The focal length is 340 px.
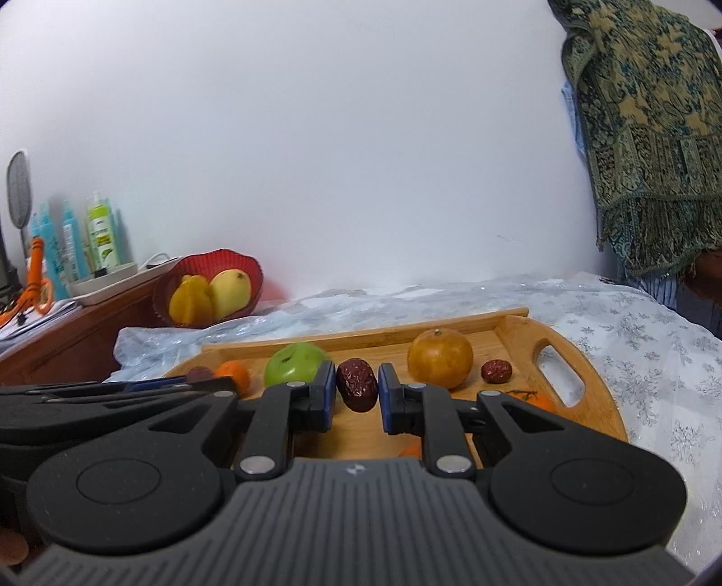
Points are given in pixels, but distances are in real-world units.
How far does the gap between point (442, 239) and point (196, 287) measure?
0.472m

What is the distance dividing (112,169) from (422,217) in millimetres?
821

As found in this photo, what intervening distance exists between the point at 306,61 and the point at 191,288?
51.0 cm

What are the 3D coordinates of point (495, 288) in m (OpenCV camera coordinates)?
(0.223, 0.000, 0.514)

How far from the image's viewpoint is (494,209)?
63.0 centimetres

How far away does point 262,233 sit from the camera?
0.703 metres

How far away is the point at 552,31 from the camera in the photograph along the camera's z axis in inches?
19.08

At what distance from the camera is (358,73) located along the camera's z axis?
1.907ft

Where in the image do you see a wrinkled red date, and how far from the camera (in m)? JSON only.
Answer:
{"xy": [357, 384], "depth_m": 0.128}

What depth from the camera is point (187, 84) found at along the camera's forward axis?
61.5cm

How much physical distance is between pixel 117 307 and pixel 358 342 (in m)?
0.442

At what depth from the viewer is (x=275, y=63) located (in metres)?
0.589

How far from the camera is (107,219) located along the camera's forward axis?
60.0 centimetres

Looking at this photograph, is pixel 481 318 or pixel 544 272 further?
pixel 544 272

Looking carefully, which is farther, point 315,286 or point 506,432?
point 315,286

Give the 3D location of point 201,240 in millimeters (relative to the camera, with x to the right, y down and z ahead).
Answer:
(-364, -111, 723)

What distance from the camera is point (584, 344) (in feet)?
0.945

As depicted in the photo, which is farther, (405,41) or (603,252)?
(603,252)
